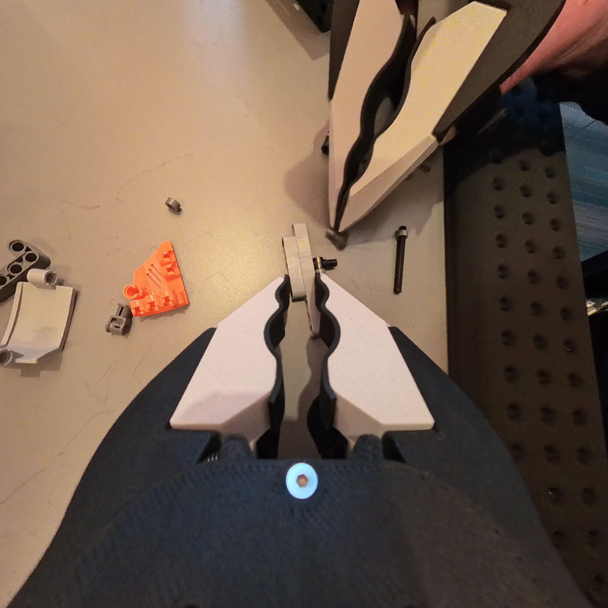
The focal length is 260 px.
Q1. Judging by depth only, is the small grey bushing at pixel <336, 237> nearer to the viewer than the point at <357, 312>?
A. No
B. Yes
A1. A. No

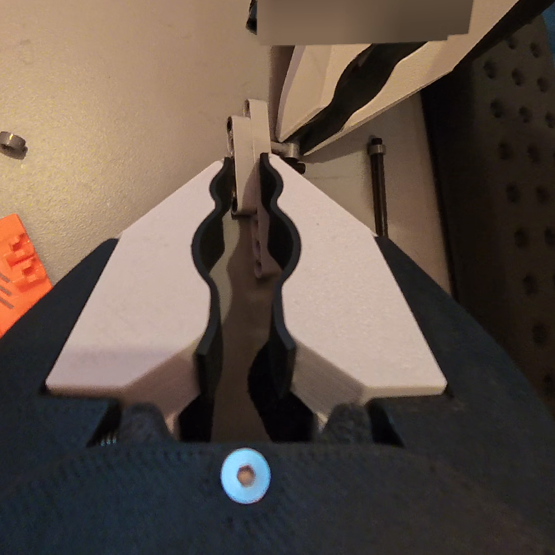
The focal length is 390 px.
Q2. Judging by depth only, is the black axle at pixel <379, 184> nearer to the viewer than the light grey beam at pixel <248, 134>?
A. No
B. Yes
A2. A. No

